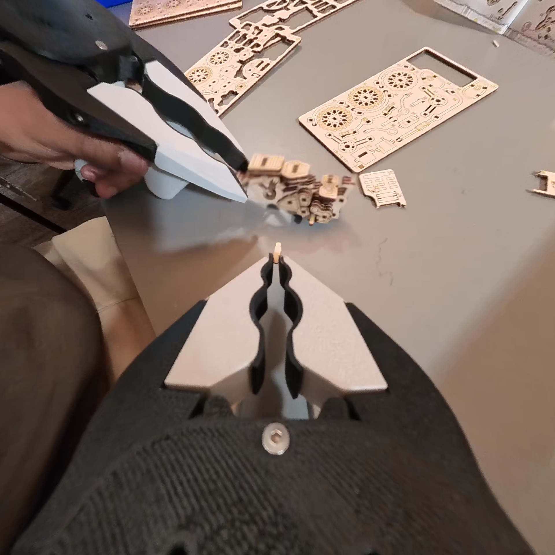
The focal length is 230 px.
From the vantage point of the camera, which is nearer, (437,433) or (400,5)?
(437,433)

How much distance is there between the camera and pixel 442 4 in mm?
258

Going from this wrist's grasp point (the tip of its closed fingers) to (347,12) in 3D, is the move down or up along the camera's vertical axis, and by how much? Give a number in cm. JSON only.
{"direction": "up", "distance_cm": 32.0}

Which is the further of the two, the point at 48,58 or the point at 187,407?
the point at 48,58

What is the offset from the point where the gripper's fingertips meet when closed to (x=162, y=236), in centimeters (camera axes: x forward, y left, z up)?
(4.9, 9.9, 2.1)

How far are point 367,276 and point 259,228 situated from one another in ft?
0.305

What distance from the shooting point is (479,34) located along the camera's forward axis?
25.0cm

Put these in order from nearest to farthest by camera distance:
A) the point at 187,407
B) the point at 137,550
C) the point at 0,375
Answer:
the point at 137,550 → the point at 187,407 → the point at 0,375

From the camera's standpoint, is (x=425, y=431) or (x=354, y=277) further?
(x=354, y=277)

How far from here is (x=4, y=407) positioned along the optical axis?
15.3cm

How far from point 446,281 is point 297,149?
0.168m

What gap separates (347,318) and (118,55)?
0.204m

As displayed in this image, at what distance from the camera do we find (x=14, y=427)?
15.1cm

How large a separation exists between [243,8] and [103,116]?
0.359m

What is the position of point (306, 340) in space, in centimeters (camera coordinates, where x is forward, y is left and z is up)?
(7.7, -1.0, -2.1)

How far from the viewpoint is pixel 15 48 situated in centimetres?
11.1

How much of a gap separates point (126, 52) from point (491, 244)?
276 mm

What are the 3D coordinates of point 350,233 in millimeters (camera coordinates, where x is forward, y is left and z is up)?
(183, -57, 35)

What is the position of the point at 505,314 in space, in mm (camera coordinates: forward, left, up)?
(148, -145, -24)

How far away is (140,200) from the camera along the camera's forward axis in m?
0.219

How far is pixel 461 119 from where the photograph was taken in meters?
0.211

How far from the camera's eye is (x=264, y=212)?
19.9 centimetres

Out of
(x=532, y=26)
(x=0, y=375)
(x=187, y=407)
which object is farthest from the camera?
(x=532, y=26)

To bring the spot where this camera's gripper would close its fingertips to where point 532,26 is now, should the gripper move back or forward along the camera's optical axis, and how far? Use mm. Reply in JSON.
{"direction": "forward", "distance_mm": 75}

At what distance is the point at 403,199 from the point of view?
18.4 cm

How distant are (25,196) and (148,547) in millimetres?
1892

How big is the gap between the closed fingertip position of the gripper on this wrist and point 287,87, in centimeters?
21.9
